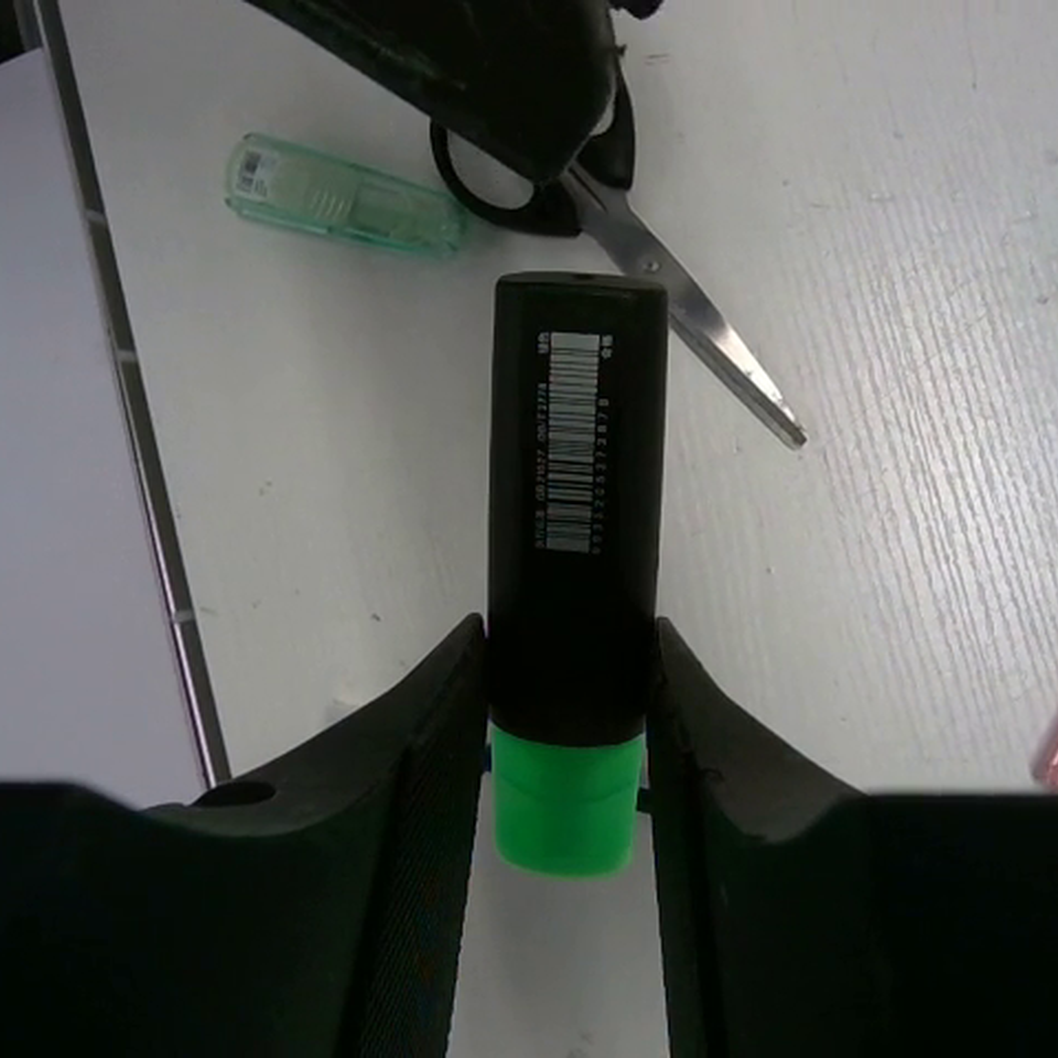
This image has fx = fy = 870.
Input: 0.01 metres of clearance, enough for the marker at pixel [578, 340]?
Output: No
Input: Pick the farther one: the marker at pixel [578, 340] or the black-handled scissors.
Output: the black-handled scissors
